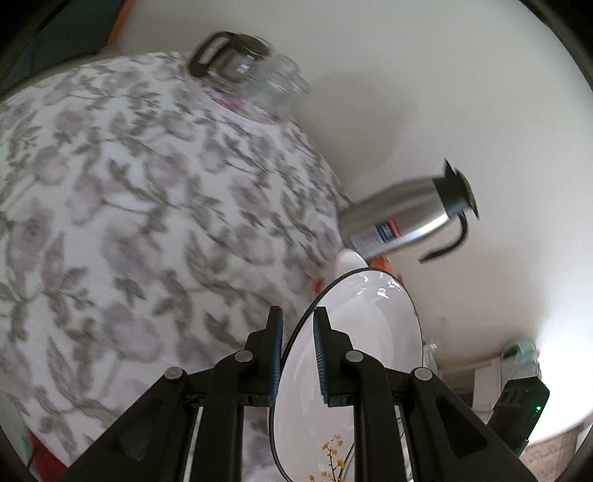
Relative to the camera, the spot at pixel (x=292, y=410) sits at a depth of 12 cm.
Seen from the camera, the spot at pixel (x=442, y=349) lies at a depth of 70 cm.
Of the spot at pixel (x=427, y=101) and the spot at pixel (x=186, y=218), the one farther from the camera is the spot at pixel (x=427, y=101).
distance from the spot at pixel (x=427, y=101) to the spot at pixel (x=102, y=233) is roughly 60 cm
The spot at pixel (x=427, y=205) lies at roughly 34 cm from the camera.
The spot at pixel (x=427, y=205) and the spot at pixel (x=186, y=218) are 37 cm apart.
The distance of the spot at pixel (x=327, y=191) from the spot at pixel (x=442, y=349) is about 75 cm.
